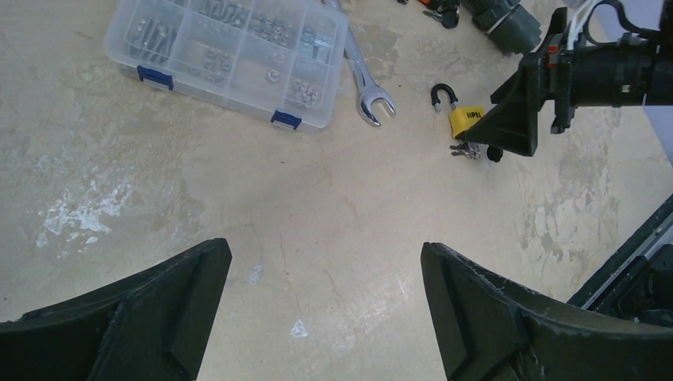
What's the left-right separation from the fingertips to the wrench at (372, 94) (inches)? -> My estimate is 1.8 inches to the right.
From the fingertips, how far forward (along the gripper axis) is the wrench at (372, 94) (inches)? -> Estimated 11.1 inches.
